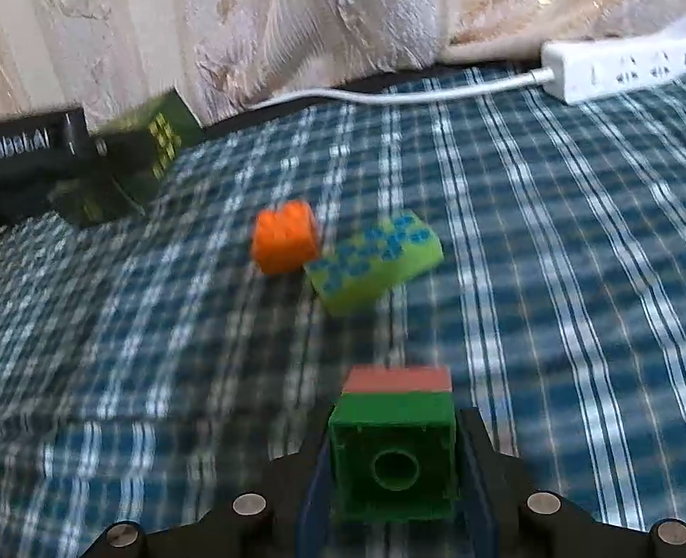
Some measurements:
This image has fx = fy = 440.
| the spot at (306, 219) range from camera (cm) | 23 |
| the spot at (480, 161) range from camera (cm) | 26 |
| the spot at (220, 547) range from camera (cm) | 6 |
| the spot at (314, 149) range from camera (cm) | 33 |
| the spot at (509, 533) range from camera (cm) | 6 |
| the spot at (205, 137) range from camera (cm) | 43 |
